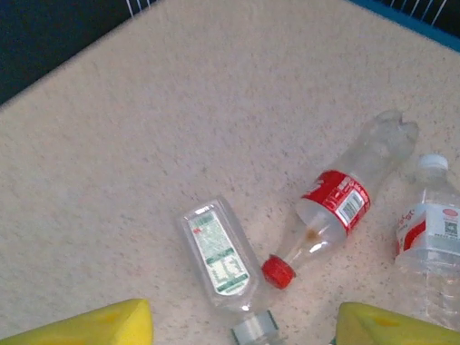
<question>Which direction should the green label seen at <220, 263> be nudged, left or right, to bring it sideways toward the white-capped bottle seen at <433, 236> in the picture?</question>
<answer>right</answer>
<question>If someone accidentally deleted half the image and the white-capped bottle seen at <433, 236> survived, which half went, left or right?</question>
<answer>left</answer>
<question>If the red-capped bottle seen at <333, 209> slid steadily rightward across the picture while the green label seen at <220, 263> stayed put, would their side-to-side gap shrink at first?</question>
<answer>no</answer>
